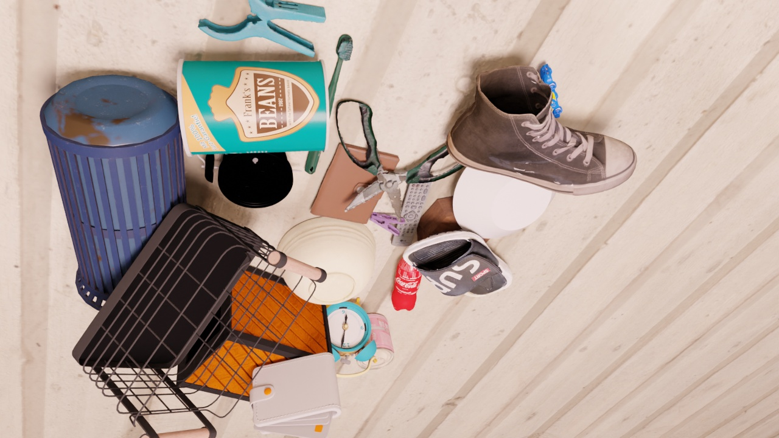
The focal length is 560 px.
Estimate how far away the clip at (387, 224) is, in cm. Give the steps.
Edge pixels: (369, 219), (400, 232)
True size ~ 4.7 cm
Apparent size = sqrt((400 - 369)**2 + (232 - 219)**2) = 34 px
Depth = focal length * true size / apparent size = 560 * 4.7 / 34 = 77.4 cm
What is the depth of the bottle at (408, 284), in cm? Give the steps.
Edge pixels: (407, 263), (397, 310)
True size ~ 7.8 cm
Apparent size = sqrt((407 - 397)**2 + (310 - 263)**2) = 48 px
Depth = focal length * true size / apparent size = 560 * 7.8 / 48 = 91.0 cm
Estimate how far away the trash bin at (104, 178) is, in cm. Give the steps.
Edge pixels: (55, 93), (101, 307)
True size ~ 24.5 cm
Apparent size = sqrt((101 - 55)**2 + (307 - 93)**2) = 219 px
Depth = focal length * true size / apparent size = 560 * 24.5 / 219 = 62.6 cm
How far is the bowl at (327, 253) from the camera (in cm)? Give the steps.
Edge pixels: (276, 248), (376, 248)
True size ~ 14.6 cm
Apparent size = 376 - 276 = 100 px
Depth = focal length * true size / apparent size = 560 * 14.6 / 100 = 81.8 cm
